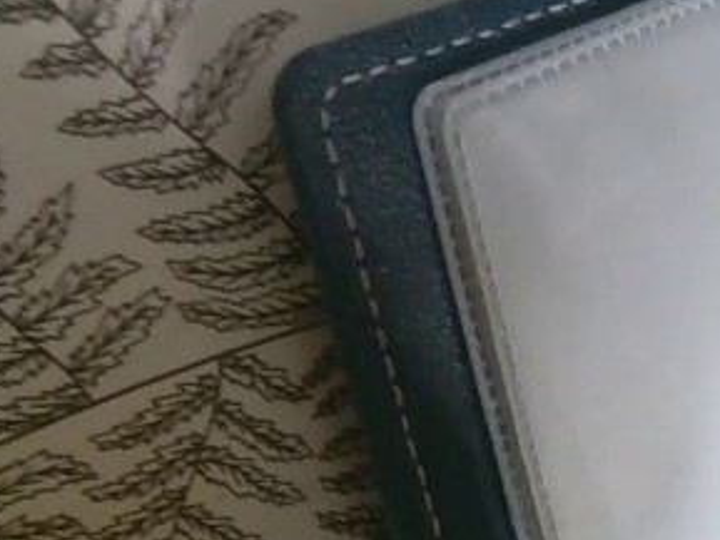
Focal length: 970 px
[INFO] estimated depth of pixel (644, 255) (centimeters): 9.9
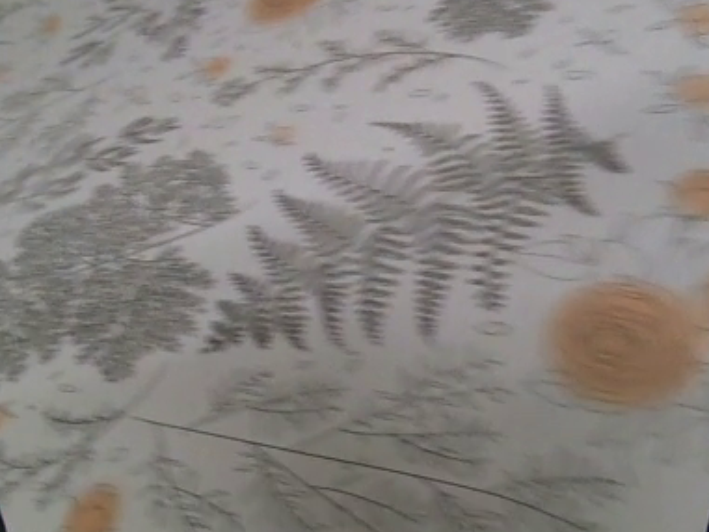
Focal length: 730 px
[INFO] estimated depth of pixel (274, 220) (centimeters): 27.9
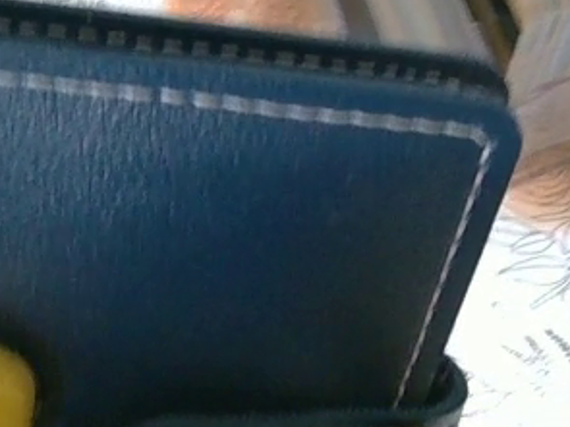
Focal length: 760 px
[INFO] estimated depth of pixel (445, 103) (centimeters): 7.7
